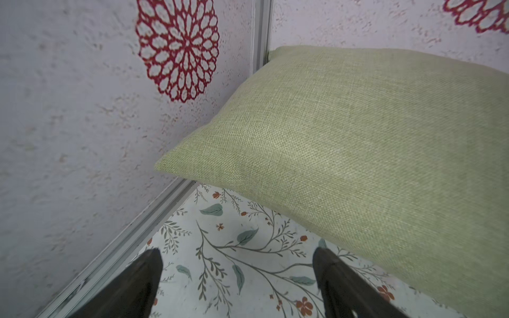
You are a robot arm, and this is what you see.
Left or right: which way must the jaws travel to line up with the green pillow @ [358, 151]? right
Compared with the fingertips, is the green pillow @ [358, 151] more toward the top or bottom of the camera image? top
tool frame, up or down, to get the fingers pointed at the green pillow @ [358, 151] up
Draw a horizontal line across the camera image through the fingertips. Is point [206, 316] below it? yes
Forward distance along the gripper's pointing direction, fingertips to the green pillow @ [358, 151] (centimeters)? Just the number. 7.5
